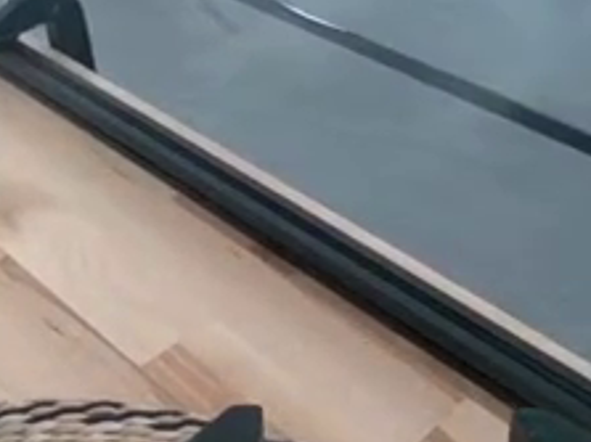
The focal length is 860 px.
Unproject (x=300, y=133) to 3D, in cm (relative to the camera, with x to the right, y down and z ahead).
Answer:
(1.3, -20.3, 207.5)

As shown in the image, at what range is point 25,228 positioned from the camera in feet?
1.529

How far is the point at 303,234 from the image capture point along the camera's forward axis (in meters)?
0.435

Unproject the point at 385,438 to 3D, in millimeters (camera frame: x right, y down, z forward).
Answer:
(37, 90, 348)

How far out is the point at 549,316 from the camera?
1.565m

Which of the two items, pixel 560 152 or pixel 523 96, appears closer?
pixel 560 152

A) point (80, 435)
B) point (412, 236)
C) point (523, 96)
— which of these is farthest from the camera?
point (523, 96)

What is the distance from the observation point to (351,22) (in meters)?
2.510

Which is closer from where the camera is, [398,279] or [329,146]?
[398,279]

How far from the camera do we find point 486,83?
2.219 metres

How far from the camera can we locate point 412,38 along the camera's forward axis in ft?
7.953

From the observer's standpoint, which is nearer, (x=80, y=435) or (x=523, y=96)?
(x=80, y=435)

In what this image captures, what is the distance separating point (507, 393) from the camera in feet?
1.188

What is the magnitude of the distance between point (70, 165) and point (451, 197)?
4.670ft

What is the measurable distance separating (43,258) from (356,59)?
1.968 metres

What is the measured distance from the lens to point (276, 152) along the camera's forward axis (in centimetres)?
202.0

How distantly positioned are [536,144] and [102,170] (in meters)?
1.648

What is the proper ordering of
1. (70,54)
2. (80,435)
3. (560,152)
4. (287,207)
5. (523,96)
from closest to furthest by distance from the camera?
(80,435)
(287,207)
(70,54)
(560,152)
(523,96)

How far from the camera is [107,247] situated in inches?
17.76

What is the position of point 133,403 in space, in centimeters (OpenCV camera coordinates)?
(-7.0, 7.9, 36.7)

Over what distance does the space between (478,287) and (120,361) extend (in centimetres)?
132.2

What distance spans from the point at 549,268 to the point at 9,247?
1.377 metres

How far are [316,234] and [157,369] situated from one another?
107 mm
